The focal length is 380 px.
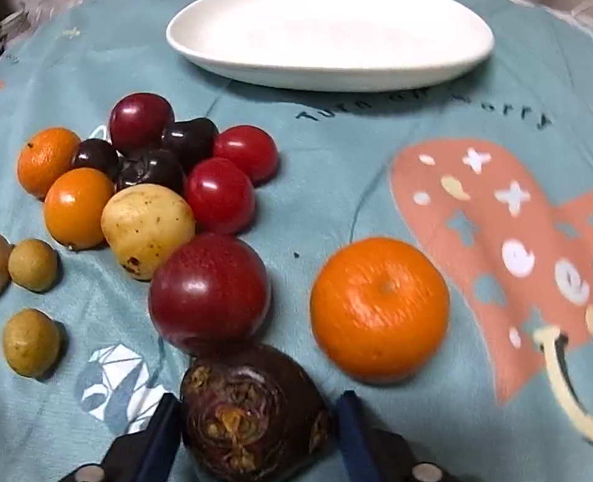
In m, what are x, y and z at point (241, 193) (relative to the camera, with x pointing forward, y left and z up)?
(0.156, 0.022, 0.020)

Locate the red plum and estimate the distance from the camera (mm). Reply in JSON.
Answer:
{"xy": [209, 291], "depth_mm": 109}

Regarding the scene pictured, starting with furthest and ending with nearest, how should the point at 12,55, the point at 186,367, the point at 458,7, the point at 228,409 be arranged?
the point at 12,55 → the point at 458,7 → the point at 186,367 → the point at 228,409

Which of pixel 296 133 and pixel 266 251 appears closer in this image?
pixel 266 251

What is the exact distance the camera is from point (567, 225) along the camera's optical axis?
0.513ft

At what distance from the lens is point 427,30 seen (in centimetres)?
29.0

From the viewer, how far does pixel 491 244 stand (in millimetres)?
152

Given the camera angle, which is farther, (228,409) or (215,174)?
(215,174)

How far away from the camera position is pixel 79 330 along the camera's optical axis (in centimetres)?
14.1

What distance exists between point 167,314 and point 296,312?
0.049m

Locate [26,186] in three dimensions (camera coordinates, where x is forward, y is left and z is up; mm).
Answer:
(183, 157, 40)

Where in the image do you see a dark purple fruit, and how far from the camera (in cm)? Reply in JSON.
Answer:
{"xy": [254, 414], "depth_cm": 9.7}

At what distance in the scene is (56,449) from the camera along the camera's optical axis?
109mm

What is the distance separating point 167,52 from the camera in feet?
0.961

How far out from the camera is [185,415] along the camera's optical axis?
0.102m

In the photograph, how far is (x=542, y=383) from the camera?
0.373 ft

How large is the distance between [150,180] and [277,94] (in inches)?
4.31

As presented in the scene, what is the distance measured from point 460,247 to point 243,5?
322 mm

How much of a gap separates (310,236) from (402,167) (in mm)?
64
